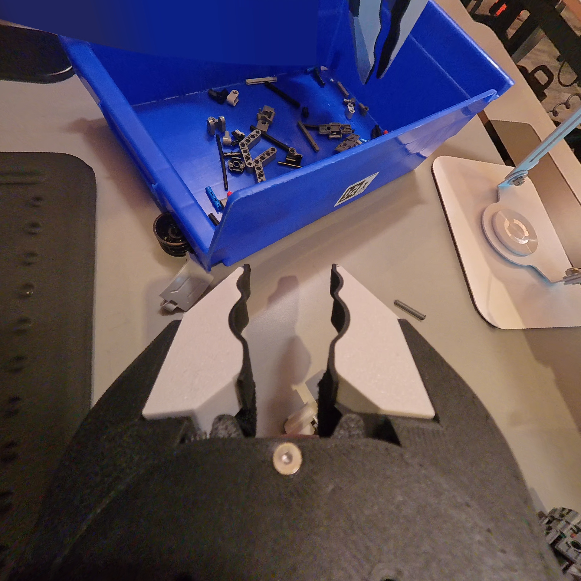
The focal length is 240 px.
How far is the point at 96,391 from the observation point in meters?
0.157

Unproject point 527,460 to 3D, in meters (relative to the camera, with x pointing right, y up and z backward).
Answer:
(0.205, -0.147, -0.211)

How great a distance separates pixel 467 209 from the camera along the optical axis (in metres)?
0.296

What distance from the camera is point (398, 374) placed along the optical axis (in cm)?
7.2

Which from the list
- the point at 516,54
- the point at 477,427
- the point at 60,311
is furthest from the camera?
the point at 516,54

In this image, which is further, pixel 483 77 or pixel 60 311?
pixel 483 77

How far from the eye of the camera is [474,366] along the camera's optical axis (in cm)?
23.0

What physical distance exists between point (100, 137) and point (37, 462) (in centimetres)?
24.5

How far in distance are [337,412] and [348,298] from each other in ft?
0.372

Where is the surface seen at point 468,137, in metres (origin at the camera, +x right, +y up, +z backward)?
(0.256, 0.221, -0.352)

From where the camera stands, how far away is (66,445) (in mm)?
135

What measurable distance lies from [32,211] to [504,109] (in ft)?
2.065

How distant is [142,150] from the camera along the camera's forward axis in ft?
0.535

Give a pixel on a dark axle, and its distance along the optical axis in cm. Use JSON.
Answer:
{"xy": [409, 309], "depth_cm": 22.8}

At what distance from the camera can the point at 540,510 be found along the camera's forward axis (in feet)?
0.656

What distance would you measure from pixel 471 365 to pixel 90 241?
0.337 m

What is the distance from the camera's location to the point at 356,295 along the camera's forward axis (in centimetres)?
10.6

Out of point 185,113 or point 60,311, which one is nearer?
point 60,311
